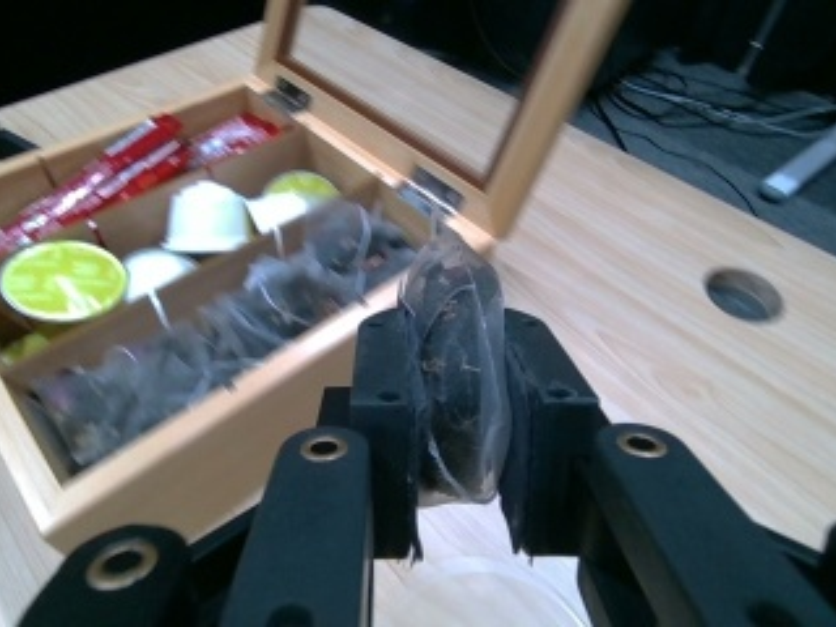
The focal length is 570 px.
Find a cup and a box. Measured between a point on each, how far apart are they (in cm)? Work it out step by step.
Cup: pixel (210, 218), depth ~ 30.1 cm
Box: pixel (181, 479), depth ~ 22.5 cm
Gap across the image ~ 11.8 cm
Depth gap = 30.1 - 22.5 = 7.6 cm
Distance = sqrt(gap across the image**2 + depth gap**2) = sqrt(11.8**2 + 7.6**2) = 14.0 cm
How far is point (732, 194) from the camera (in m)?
1.507
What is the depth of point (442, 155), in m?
0.311
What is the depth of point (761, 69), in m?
1.830
